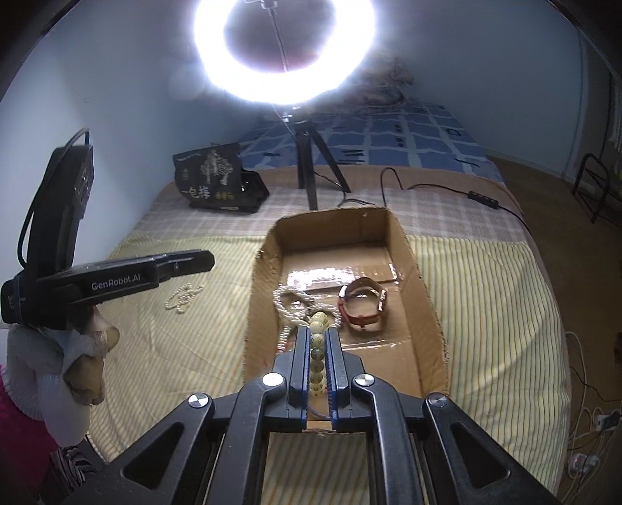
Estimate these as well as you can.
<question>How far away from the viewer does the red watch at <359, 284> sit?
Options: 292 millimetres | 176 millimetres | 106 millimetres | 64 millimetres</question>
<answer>292 millimetres</answer>
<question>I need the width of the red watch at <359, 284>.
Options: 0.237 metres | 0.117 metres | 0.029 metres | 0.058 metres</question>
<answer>0.058 metres</answer>
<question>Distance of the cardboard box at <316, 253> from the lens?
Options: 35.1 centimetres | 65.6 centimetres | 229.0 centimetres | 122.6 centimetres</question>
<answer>35.1 centimetres</answer>
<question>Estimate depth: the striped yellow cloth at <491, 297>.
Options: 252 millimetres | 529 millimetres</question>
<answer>252 millimetres</answer>
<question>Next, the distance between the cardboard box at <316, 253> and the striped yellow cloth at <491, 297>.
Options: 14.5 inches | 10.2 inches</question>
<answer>10.2 inches</answer>
